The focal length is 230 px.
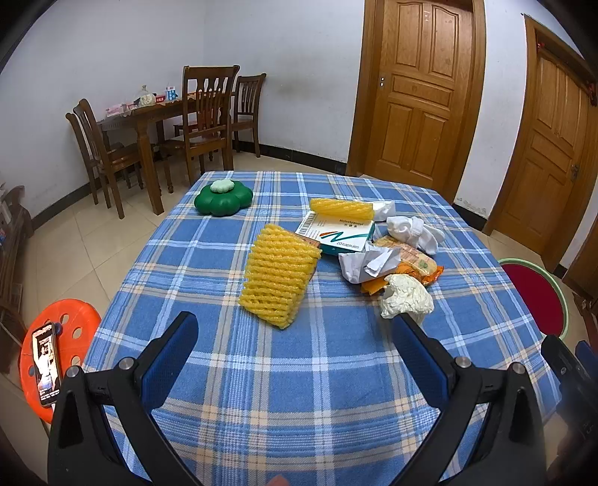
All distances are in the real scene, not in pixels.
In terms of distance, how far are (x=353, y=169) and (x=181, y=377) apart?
2024 millimetres

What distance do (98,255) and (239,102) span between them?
2009 millimetres

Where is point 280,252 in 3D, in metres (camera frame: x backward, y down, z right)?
(-0.193, 0.004, -0.014)

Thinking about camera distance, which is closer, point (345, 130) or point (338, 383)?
point (338, 383)

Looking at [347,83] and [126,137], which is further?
[126,137]

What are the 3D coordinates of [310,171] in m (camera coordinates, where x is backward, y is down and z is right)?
(-2.009, -0.692, 0.124)

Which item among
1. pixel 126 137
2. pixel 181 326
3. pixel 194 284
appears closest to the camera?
pixel 181 326

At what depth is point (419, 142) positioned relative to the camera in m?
1.620

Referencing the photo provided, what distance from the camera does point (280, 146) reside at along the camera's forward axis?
85.86 inches

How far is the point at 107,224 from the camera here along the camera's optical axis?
1.263m

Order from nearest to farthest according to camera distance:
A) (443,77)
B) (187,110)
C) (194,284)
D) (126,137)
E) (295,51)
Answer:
(194,284) → (187,110) → (443,77) → (295,51) → (126,137)

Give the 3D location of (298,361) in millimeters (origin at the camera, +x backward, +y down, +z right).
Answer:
(-174, 94, 2)

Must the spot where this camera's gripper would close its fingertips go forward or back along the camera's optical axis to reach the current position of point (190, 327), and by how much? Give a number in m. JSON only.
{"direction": "back", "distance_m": 0.034}

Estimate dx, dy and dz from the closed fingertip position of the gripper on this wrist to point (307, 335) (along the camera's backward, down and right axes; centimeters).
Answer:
(-6.4, 4.3, 1.0)

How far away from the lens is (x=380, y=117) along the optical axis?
66.78 inches

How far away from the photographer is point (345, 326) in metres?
0.202

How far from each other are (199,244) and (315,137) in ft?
6.444

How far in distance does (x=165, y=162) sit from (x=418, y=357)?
1.835 m

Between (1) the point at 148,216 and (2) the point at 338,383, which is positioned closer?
(2) the point at 338,383

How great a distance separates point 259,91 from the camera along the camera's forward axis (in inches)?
73.36

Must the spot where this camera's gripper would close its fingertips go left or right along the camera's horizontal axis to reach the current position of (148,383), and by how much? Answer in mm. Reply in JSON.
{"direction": "left", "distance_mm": 50}

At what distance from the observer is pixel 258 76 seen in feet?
5.834

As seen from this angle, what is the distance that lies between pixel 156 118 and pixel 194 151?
1.119 feet

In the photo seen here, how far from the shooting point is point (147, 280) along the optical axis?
0.226 meters

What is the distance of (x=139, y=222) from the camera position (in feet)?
4.225

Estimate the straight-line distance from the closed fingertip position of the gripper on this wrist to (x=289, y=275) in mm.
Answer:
58

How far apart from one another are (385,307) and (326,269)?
108 mm
